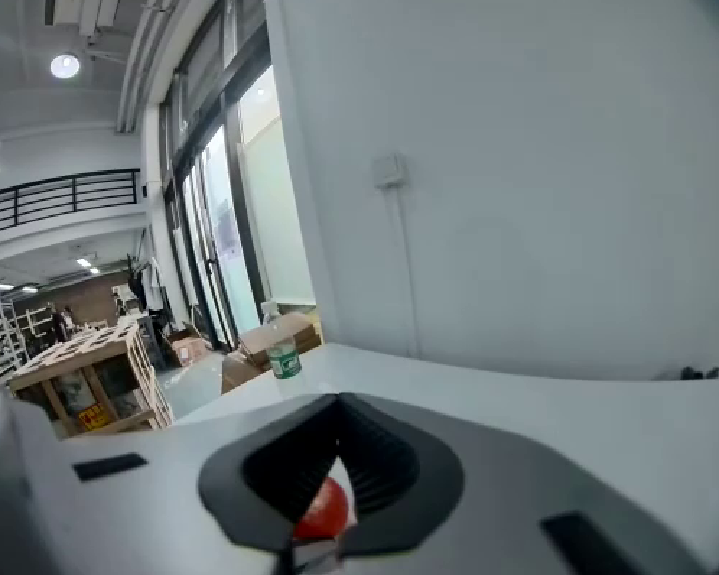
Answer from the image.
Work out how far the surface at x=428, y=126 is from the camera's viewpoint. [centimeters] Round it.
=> around 46 cm
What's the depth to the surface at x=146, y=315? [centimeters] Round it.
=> around 198 cm
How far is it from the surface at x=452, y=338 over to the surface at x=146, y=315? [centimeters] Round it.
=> around 320 cm
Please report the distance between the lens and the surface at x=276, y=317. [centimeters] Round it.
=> around 44 cm
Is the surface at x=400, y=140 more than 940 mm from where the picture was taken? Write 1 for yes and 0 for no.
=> 0
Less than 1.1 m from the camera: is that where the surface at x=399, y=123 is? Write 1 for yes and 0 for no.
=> 1
